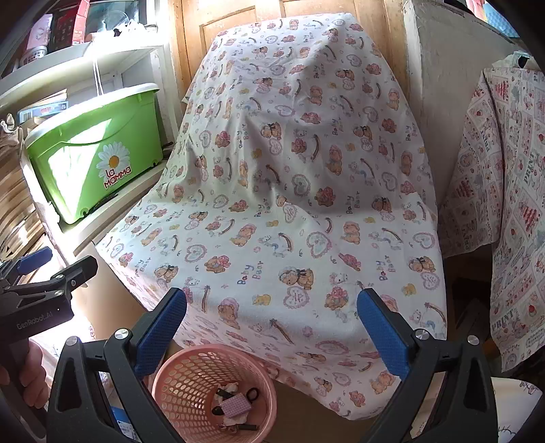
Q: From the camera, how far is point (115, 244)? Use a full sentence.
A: In this image, the depth of point (115, 244) is roughly 30.4cm.
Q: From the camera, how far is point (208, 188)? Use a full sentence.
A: In this image, the depth of point (208, 188) is roughly 39.5cm.
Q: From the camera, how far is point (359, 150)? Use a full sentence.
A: In this image, the depth of point (359, 150) is roughly 30.7cm.
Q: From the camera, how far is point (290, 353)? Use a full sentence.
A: In this image, the depth of point (290, 353) is roughly 22.2cm.
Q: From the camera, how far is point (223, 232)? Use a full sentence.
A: In this image, the depth of point (223, 232) is roughly 30.3cm.
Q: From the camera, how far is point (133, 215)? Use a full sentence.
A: In this image, the depth of point (133, 215) is roughly 37.6cm.
